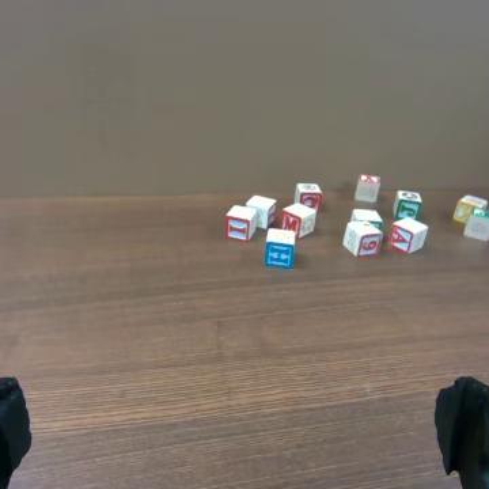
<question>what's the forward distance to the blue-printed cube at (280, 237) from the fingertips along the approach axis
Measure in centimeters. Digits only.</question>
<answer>35.4</answer>
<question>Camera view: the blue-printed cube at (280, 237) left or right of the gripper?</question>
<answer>right</answer>
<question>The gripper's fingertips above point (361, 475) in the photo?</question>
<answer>yes</answer>
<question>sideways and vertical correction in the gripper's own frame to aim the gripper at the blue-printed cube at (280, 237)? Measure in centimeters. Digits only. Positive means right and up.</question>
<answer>(4.3, -12.6)</answer>
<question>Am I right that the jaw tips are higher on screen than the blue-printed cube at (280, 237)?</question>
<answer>no</answer>
